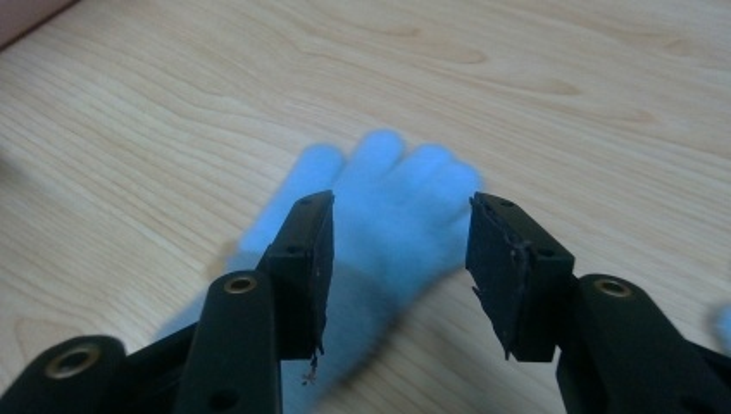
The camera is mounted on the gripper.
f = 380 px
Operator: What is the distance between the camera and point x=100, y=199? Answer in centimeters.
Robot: 16.9 cm
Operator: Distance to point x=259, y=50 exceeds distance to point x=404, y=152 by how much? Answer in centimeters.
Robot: 3.9 cm
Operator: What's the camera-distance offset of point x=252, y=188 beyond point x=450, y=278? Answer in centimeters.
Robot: 2.2 cm
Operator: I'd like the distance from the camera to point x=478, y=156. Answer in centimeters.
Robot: 17.4 cm
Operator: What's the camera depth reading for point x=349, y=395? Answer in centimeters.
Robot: 12.9 cm
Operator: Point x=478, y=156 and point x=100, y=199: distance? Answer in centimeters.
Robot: 17.4 cm
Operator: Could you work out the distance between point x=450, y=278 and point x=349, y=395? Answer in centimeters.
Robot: 5.7 cm
